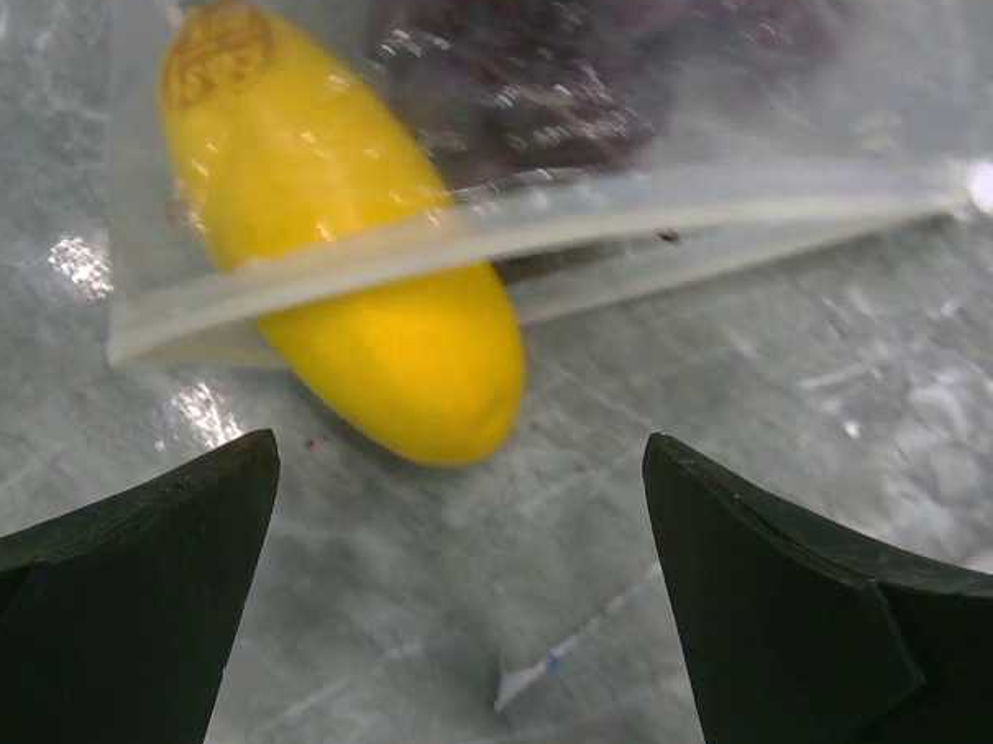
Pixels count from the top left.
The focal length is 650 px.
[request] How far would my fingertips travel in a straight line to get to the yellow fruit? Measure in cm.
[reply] 7.2
